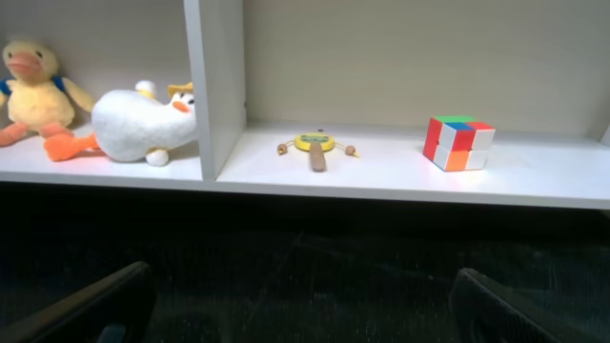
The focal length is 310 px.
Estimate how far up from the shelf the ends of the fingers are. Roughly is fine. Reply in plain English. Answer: The tips are 9 cm up.
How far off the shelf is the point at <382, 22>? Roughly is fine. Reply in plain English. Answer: Its height is 14 cm.
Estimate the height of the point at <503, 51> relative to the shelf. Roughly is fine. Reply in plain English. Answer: Its height is 12 cm.
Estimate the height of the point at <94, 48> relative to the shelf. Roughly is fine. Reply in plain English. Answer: It's 9 cm up.
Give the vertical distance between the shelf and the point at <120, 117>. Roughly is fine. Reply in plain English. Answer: It's 5 cm up.
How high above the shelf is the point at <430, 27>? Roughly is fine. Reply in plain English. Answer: It's 14 cm up.
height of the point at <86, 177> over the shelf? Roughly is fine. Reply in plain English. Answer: Its height is 0 cm.
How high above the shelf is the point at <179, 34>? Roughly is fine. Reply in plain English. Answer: Its height is 12 cm.
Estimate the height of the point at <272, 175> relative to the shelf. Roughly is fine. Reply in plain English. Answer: Its height is 0 cm.
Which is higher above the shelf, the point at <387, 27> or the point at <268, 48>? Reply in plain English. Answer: It's the point at <387, 27>.
